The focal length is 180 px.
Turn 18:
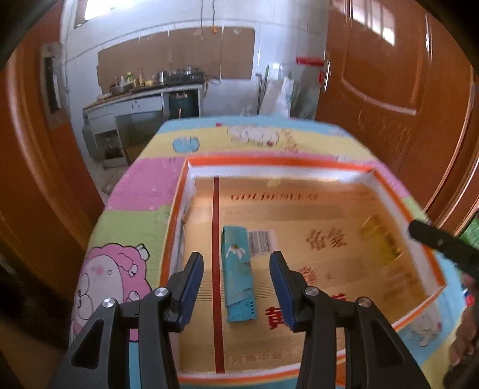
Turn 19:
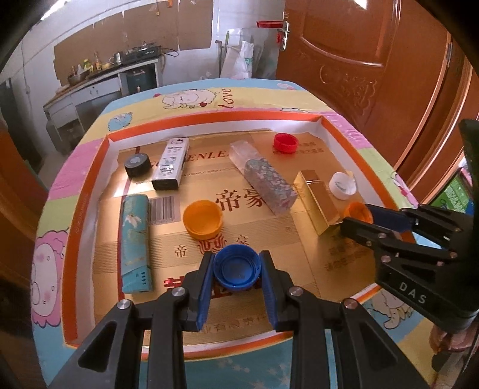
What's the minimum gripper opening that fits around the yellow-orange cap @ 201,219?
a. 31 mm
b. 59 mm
a

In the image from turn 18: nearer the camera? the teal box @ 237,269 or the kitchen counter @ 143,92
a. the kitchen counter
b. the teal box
b

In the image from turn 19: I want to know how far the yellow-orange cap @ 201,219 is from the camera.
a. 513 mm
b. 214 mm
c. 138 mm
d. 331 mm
c

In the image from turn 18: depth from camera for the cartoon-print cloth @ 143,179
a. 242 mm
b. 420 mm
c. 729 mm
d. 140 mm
a

